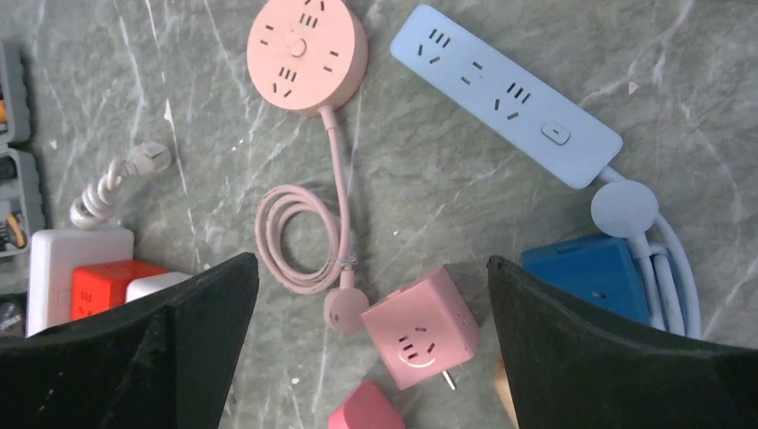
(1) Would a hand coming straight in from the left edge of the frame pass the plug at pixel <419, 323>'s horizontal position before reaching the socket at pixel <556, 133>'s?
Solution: yes
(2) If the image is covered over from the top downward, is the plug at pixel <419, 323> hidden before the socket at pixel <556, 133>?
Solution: no
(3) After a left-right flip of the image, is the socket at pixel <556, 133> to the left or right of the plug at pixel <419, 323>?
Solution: left
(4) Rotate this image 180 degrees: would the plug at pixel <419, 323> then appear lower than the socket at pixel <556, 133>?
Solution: no
